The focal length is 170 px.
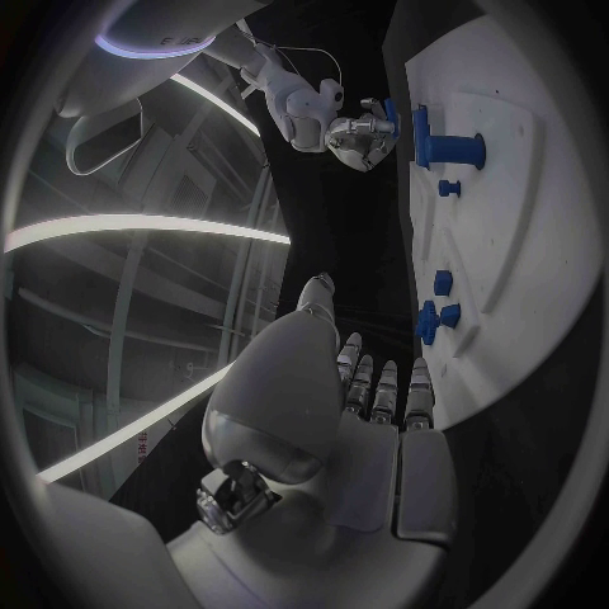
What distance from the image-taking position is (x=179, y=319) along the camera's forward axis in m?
1.931

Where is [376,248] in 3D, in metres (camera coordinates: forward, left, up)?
(1.240, -0.538, 0.359)

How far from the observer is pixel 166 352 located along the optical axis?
1.882 metres

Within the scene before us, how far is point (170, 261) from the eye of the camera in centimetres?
179.2

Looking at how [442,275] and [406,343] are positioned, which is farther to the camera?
[406,343]

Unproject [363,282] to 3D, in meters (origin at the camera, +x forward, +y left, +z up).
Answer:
(1.282, -0.439, 0.146)

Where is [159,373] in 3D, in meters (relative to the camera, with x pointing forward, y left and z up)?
(1.794, 2.054, -0.758)

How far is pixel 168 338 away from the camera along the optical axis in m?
1.814

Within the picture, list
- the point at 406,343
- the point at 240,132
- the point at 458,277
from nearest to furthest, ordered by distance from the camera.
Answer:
the point at 458,277 < the point at 406,343 < the point at 240,132

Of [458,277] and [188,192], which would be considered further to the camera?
[188,192]

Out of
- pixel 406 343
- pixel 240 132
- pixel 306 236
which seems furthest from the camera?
pixel 240 132

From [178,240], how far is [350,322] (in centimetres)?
227.7

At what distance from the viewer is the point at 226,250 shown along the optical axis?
2468 mm

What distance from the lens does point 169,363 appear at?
191.3 cm

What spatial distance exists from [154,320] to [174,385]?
84.3 centimetres

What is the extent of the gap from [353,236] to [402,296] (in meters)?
0.543

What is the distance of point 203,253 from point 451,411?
106.70 inches

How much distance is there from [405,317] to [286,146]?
4.716 feet

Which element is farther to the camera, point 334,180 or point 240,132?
point 240,132

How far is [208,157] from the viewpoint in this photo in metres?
2.046

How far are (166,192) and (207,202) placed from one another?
2.147 ft

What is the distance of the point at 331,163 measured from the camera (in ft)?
3.620

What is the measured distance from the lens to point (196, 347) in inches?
83.64
